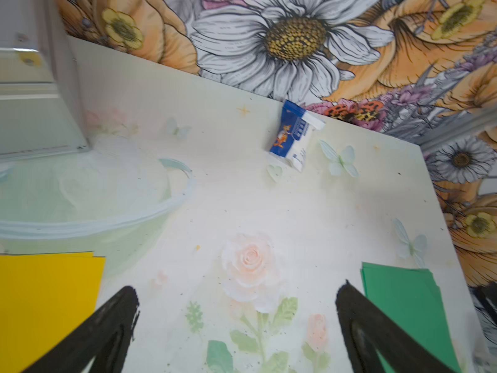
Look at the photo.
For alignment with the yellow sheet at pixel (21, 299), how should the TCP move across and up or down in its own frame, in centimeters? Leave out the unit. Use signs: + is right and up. [-23.4, -12.0]
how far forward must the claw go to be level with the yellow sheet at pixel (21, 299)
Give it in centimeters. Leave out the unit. 8.4
